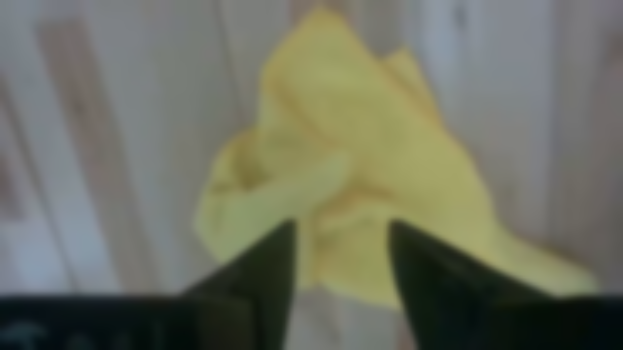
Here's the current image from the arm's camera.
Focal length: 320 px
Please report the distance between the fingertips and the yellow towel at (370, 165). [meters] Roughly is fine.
My estimate: 0.10 m.
